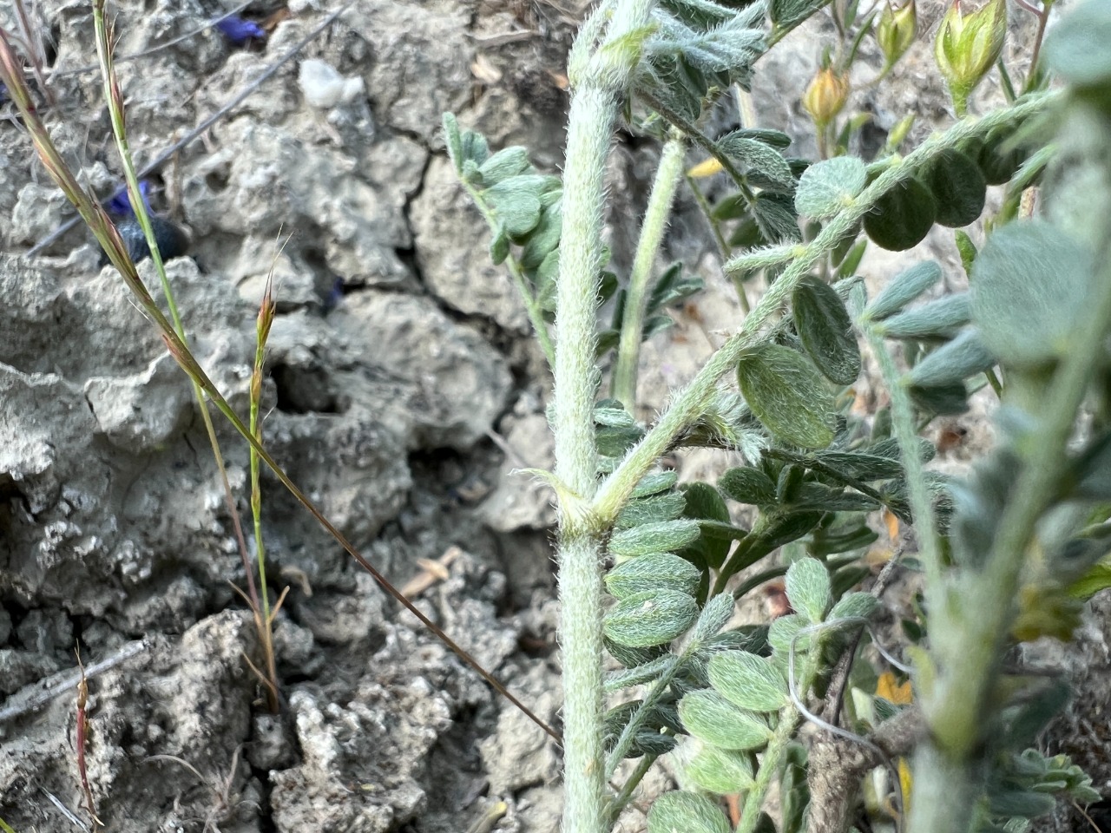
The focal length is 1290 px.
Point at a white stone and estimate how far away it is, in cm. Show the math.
Location: (326, 84)
Opposite edges: (298, 75), (358, 95)
Apparent size = sqrt((358 - 298)^2 + (95 - 75)^2) = 63 px
Actual size: about 1.0 cm
Distance = focal length * actual size / apparent size = 1290 * 1.0 / 63 = 20.5 cm
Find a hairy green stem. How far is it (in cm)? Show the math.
Location: (780, 296)
Opposite edges: (594, 508), (1050, 92)
Apparent size = sqrt((1050 - 594)^2 + (508 - 92)^2) = 617 px
Actual size: about 5.7 cm
Distance = focal length * actual size / apparent size = 1290 * 5.7 / 617 = 11.9 cm
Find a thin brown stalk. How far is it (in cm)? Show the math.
Location: (257, 487)
Opposite edges: (270, 270), (270, 710)
Apparent size = 710 - 270 = 440 px
Actual size: about 5.2 cm
Distance = focal length * actual size / apparent size = 1290 * 5.2 / 440 = 15.2 cm
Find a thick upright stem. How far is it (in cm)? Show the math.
Location: (645, 271)
Opposite edges: (620, 400), (673, 138)
Apparent size = sqrt((673 - 620)^2 + (400 - 138)^2) = 267 px
Actual size: about 3.4 cm
Distance = focal length * actual size / apparent size = 1290 * 3.4 / 267 = 16.4 cm
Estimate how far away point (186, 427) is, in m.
0.173
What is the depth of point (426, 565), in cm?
19.2
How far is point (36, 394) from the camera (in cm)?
15.9
